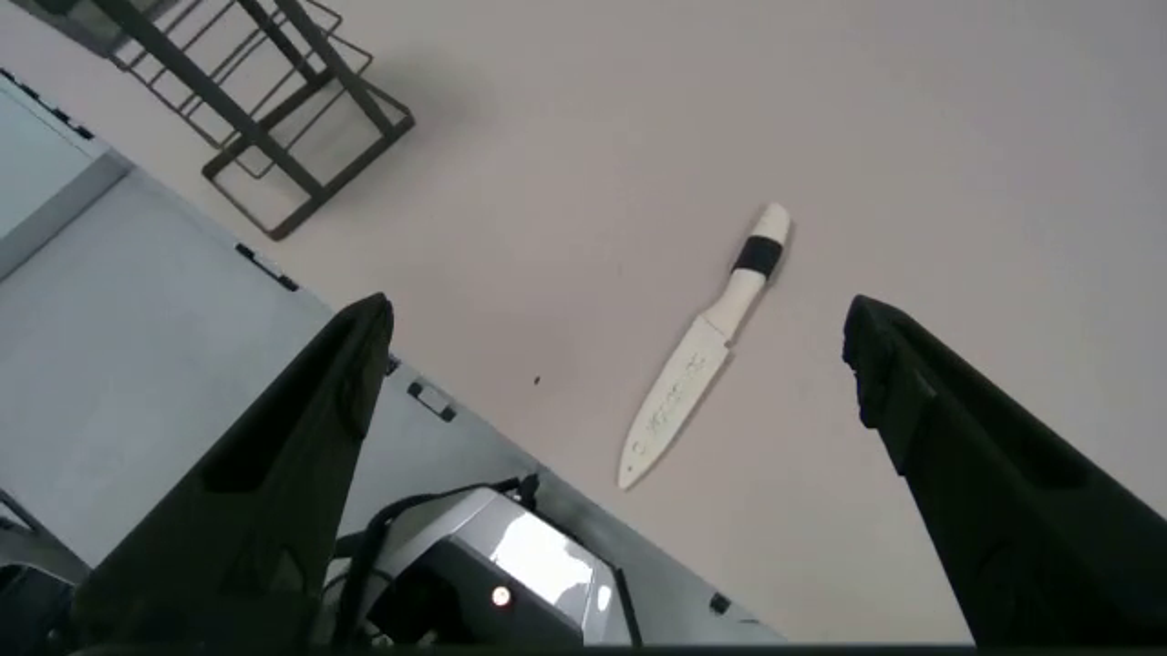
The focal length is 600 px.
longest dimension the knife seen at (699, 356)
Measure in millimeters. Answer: 189
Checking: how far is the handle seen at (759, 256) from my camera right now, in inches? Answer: 13.8
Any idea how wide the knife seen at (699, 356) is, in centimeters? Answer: 2.7
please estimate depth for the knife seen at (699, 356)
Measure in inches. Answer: 13.4
